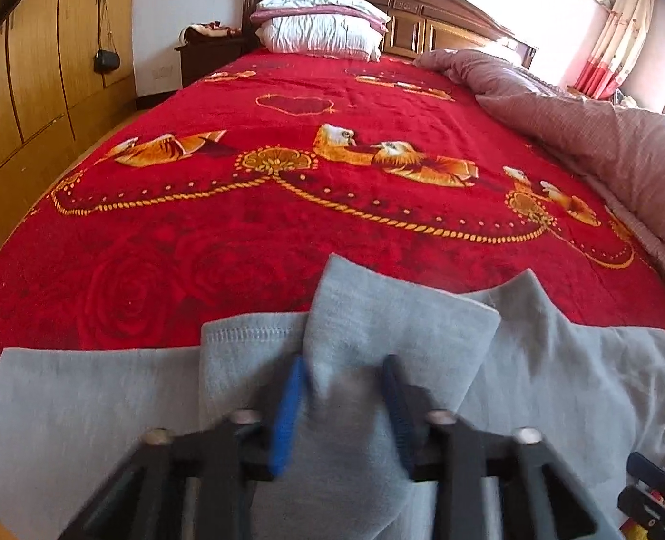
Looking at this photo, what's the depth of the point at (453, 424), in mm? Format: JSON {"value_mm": 69}
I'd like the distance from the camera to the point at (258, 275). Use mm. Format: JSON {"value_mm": 172}
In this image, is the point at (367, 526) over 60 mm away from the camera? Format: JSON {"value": true}
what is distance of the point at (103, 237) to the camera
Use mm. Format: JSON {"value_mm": 180}
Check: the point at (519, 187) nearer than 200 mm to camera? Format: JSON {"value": false}
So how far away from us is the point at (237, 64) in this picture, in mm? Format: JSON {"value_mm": 851}
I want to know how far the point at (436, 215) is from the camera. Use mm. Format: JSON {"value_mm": 241}
